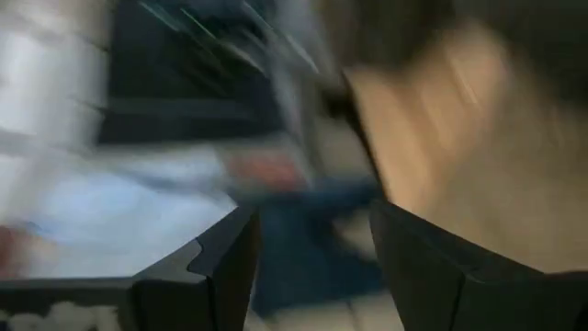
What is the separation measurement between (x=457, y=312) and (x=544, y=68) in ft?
0.683

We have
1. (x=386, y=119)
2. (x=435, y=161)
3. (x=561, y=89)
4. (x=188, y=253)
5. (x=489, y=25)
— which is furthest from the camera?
(x=386, y=119)

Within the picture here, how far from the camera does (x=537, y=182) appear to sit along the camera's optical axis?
0.659ft

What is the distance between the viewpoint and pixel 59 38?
0.494 metres

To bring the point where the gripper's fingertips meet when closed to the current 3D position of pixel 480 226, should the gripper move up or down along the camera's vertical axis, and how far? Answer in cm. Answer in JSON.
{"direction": "down", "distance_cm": 3.1}

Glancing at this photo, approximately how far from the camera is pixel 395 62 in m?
0.315

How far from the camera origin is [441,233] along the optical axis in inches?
2.97

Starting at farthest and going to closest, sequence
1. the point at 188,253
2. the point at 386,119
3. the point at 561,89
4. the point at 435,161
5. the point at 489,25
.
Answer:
the point at 386,119
the point at 435,161
the point at 489,25
the point at 561,89
the point at 188,253

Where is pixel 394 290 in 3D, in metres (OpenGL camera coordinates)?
(0.030, -0.037, -0.088)

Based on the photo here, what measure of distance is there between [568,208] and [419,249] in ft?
0.593

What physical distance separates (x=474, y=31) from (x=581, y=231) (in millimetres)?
159

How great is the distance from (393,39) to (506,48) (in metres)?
0.118

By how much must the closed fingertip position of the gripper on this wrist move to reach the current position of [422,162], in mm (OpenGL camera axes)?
(118, 23, -186)

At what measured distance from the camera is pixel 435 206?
283 millimetres

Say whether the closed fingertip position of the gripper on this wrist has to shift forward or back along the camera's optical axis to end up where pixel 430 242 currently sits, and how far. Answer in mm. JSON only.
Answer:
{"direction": "back", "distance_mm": 38}

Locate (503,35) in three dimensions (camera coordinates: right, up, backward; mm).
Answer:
(153, 95, -214)

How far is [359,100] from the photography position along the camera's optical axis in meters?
0.383

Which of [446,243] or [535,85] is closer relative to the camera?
[446,243]

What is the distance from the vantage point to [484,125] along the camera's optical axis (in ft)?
0.766

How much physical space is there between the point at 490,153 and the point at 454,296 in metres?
0.212

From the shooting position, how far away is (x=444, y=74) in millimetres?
263

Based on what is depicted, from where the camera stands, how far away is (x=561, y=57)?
0.183 metres

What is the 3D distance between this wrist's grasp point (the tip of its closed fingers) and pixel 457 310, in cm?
5.5

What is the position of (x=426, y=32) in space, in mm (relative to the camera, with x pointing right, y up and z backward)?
(125, 125, -276)

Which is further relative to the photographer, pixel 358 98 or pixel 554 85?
pixel 358 98

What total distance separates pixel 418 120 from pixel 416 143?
0.076 ft

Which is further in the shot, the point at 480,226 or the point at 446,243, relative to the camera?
the point at 480,226
